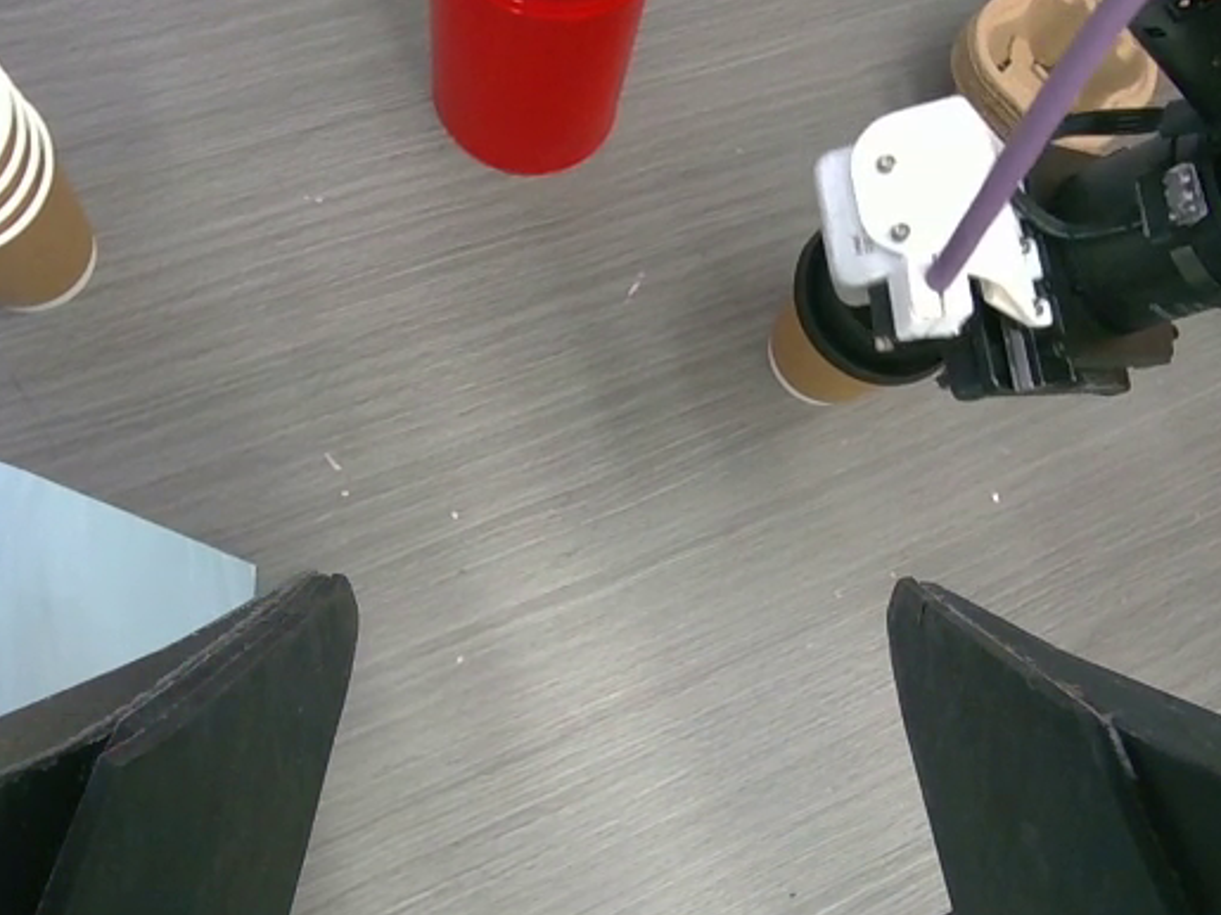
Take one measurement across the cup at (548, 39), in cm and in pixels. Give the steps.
Physical size ≈ 9.8 cm
Edges: (432, 39), (634, 39)
Size in the image = 634 - 432 = 202 px
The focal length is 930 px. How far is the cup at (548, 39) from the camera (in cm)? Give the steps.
Distance from the camera = focal length × physical size / size in the image = 930 × 9.8 / 202 = 45.1 cm
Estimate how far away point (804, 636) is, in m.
0.50
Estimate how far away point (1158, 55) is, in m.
0.23
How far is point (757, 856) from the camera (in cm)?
47.3
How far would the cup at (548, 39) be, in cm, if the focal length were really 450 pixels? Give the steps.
Distance from the camera = focal length × physical size / size in the image = 450 × 9.8 / 202 = 21.8 cm
